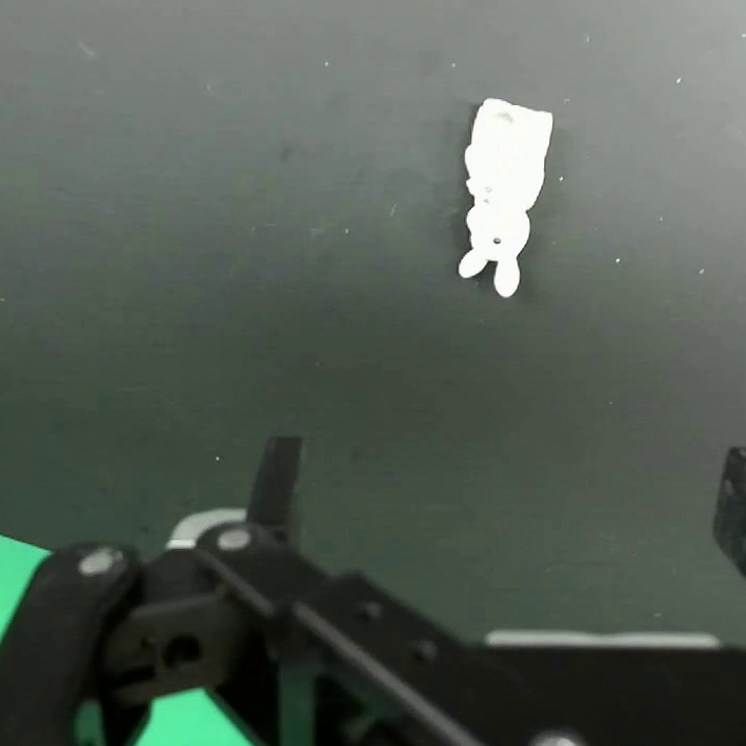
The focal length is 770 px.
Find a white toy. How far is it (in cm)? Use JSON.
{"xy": [507, 173], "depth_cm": 39.5}
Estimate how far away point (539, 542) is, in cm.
52.2
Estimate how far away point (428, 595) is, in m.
0.553
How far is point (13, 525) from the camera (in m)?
0.569
